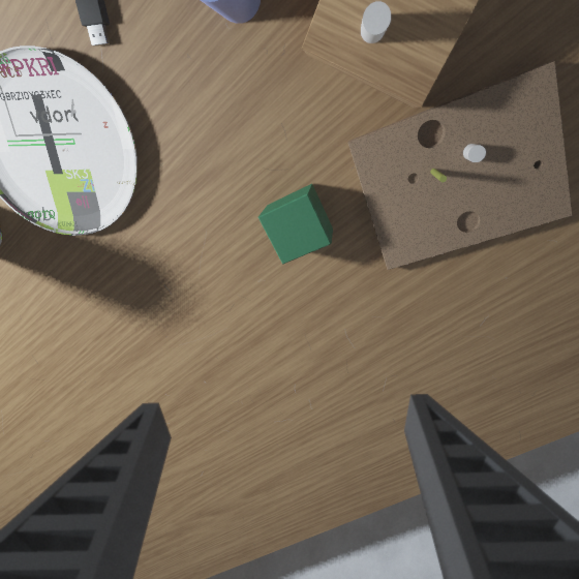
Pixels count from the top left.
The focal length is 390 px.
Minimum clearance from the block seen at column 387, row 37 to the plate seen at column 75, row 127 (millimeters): 143 millimeters
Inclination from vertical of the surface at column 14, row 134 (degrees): 90°
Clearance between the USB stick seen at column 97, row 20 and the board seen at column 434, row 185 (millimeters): 188 millimeters
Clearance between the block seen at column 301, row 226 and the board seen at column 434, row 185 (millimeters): 32 millimeters
